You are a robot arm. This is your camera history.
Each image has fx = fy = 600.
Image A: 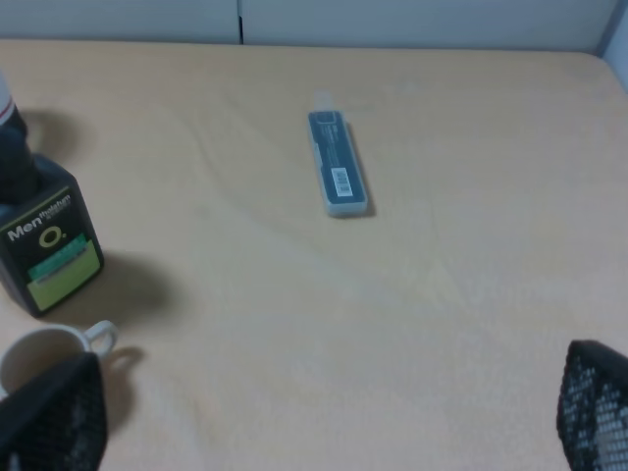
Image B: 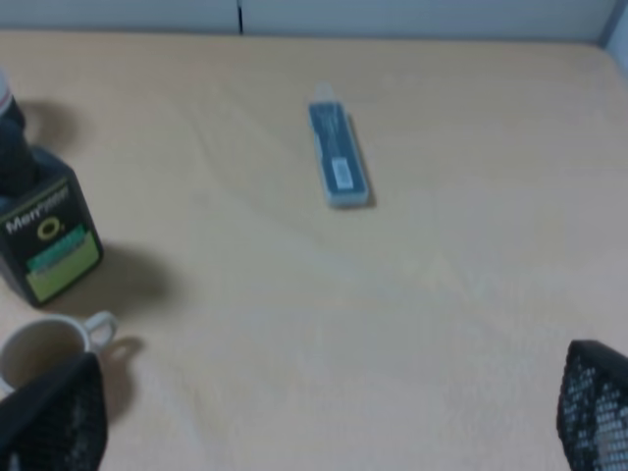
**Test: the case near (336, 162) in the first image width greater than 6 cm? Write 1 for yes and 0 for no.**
0

